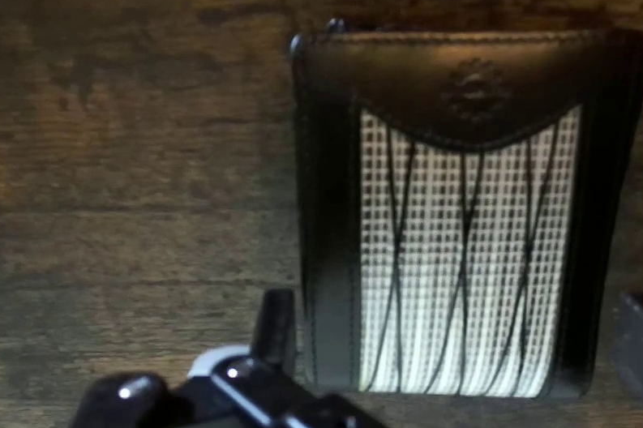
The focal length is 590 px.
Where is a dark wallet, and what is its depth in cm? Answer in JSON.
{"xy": [467, 128], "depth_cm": 15.4}
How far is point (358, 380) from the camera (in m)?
0.18
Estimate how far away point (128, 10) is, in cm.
16.9
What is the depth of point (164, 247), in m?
0.20
